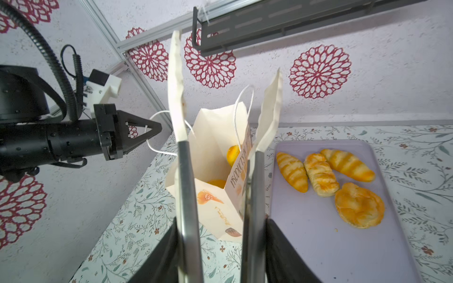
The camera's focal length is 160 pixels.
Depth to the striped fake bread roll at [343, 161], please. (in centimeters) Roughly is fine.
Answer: Somewhere near 43 cm.
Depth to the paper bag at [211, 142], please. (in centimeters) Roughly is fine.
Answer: Somewhere near 43 cm.
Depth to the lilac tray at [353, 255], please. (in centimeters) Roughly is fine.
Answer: Somewhere near 33 cm.
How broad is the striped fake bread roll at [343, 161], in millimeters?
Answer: 55 mm or so.
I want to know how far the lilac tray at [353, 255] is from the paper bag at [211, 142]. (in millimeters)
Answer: The distance is about 386 mm.
